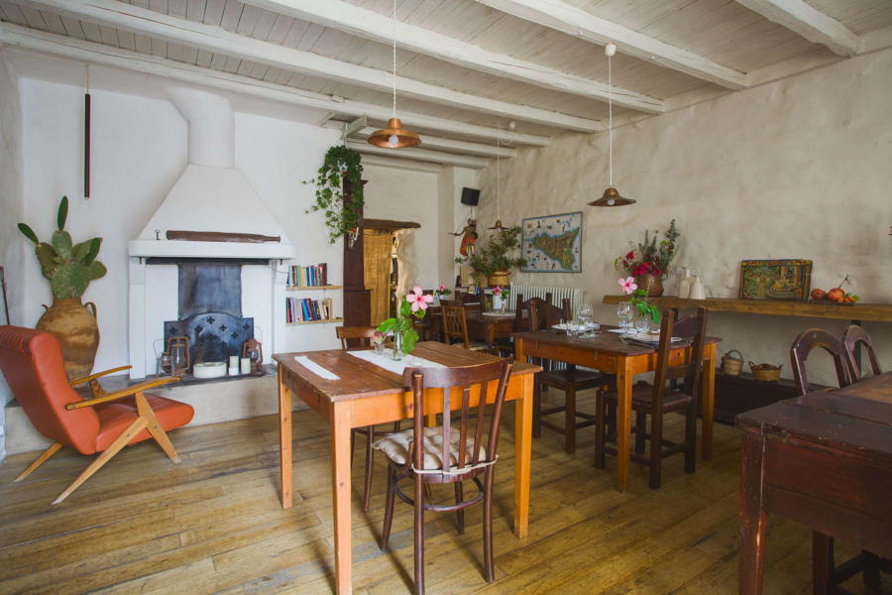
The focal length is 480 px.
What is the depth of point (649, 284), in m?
4.785
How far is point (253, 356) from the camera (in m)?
4.551
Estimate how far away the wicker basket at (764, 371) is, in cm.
375.7
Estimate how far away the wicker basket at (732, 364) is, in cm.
399.8
